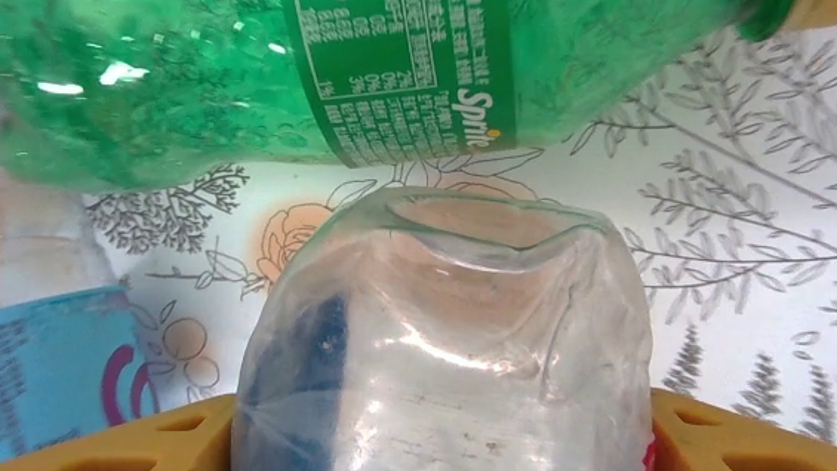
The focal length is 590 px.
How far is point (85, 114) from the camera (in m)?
0.097
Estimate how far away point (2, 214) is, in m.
0.156
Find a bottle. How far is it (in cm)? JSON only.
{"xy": [443, 400], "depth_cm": 6.7}
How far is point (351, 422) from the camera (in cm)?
6.6
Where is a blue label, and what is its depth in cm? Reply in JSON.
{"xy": [52, 368], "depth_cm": 10.9}
